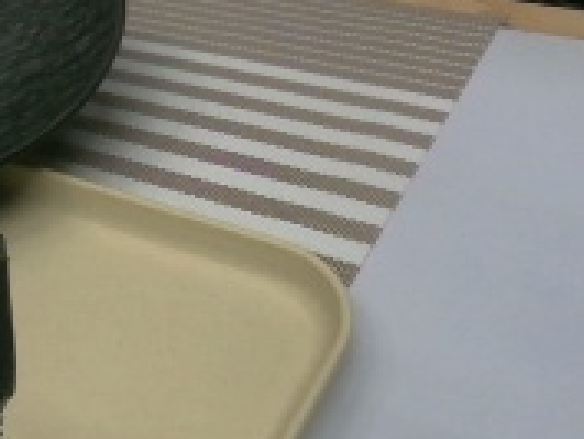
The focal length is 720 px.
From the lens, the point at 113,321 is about 21 centimetres away.
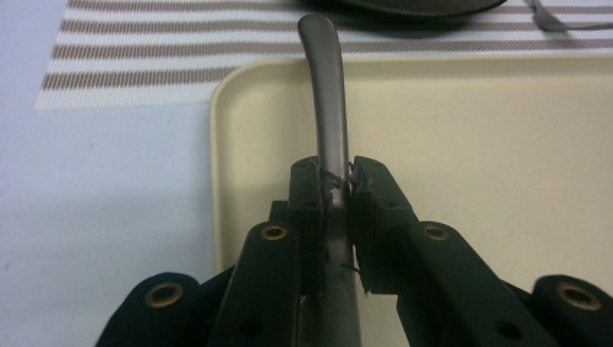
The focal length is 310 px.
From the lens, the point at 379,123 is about 16 centimetres away.
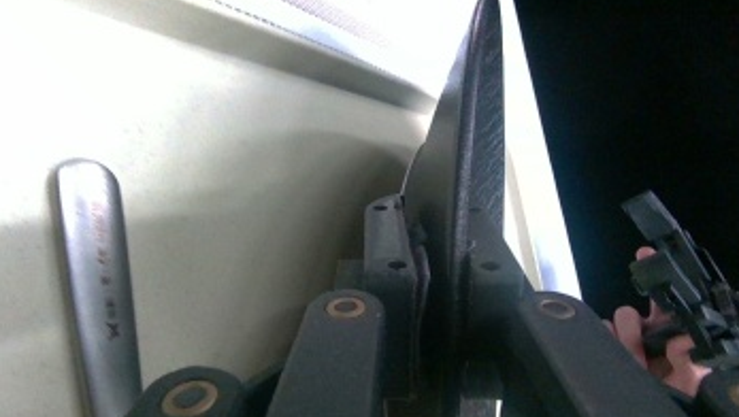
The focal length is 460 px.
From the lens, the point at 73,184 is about 10 centimetres away.
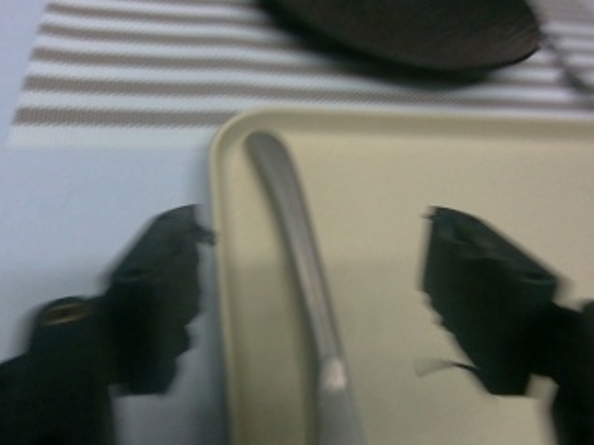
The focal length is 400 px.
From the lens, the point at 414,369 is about 14 centimetres away.
